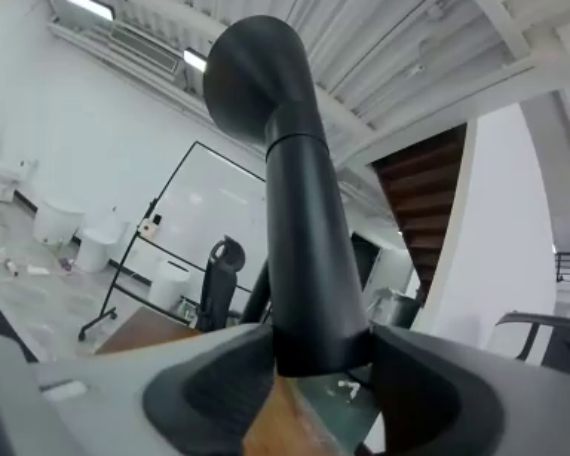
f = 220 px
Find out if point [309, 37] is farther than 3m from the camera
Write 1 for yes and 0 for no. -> 0
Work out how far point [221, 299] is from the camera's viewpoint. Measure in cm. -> I'd estimate 125.0cm.
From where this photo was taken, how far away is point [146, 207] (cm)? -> I'd estimate 311.5cm.
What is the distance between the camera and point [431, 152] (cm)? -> It's about 185.2cm away.
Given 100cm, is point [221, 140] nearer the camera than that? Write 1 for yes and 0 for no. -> 0
